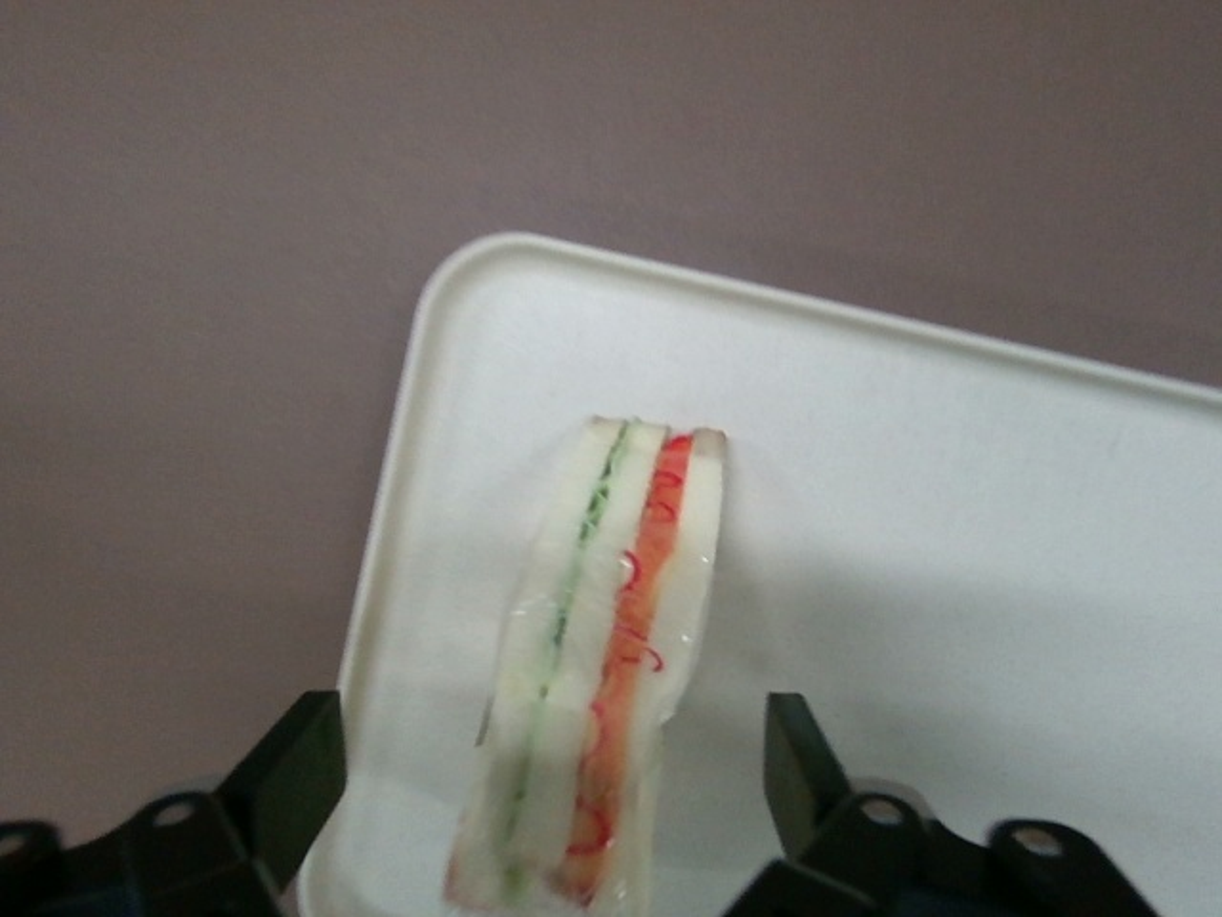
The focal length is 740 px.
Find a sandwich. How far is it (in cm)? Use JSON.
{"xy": [602, 661], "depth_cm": 18.4}
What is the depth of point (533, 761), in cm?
17.1
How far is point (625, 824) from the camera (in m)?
0.17
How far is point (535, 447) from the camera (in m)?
0.25
